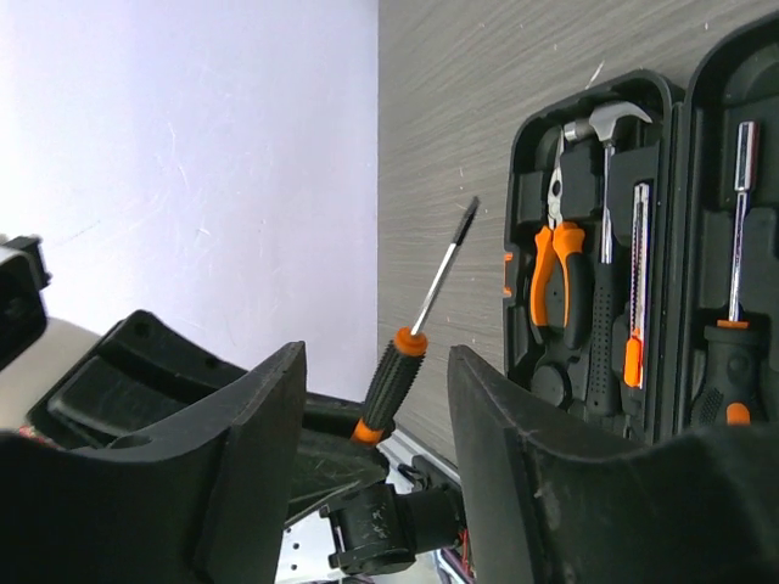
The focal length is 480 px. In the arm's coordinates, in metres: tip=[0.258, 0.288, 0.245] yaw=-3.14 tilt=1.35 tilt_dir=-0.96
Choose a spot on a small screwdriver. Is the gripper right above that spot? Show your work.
Small screwdriver: pixel (393, 377)
Going straight down, the gripper lands at: (398, 354)
Gap right in the image ≈ -0.006 m
Gap up in the image ≈ -0.008 m
Image right, in the arm's axes = (cos(yaw), sin(yaw)) = (cos(-3.14), sin(-3.14)) = (-1.000, -0.002)
Image up, in the arm's axes = (-sin(yaw), cos(yaw)) = (0.002, -1.000)
Move = gap right * image right + gap up * image up = -0.006 * (-1.000, -0.002) + (-0.008) * (0.002, -1.000) = (0.006, 0.008) m
New position = tip + move = (0.258, 0.288) + (0.006, 0.008) = (0.264, 0.296) m
Distance to move = sqrt(0.006^2 + 0.008^2) = 0.010 m
Lined up (within 0.02 m)? 0.010 < 0.02, so yes
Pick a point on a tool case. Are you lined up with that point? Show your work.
Tool case: pixel (683, 152)
Going straight down, the gripper lands at: (398, 354)
Gap right in the image ≈ -0.034 m, after correcting for the viewing angle (in raw pixels, the point is right of the landing spot)
Gap up in the image ≈ 0.102 m
Image right, in the arm's axes = (cos(yaw), sin(yaw)) = (cos(-3.14), sin(-3.14)) = (-1.000, -0.002)
Image up, in the arm's axes = (-sin(yaw), cos(yaw)) = (0.002, -1.000)
Move = gap right * image right + gap up * image up = -0.034 * (-1.000, -0.002) + 0.102 * (0.002, -1.000) = (0.034, -0.102) m
New position = tip + move = (0.258, 0.288) + (0.034, -0.102) = (0.292, 0.186) m
Distance to move = sqrt(0.034^2 + (-0.102)^2) = 0.108 m
Lined up (within 0.02 m)? 0.108 >= 0.02, so no
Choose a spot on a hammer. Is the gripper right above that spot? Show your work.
Hammer: pixel (606, 121)
Going straight down, the gripper lands at: (398, 354)
Gap right in the image ≈ -0.090 m, after correcting for the viewing angle (in raw pixels, the point is right of the landing spot)
Gap up in the image ≈ 0.144 m
Image right, in the arm's axes = (cos(yaw), sin(yaw)) = (cos(-3.14), sin(-3.14)) = (-1.000, -0.002)
Image up, in the arm's axes = (-sin(yaw), cos(yaw)) = (0.002, -1.000)
Move = gap right * image right + gap up * image up = -0.090 * (-1.000, -0.002) + 0.144 * (0.002, -1.000) = (0.090, -0.144) m
New position = tip + move = (0.258, 0.288) + (0.090, -0.144) = (0.348, 0.144) m
Distance to move = sqrt(0.090^2 + (-0.144)^2) = 0.170 m
Lined up (within 0.02 m)? 0.170 >= 0.02, so no
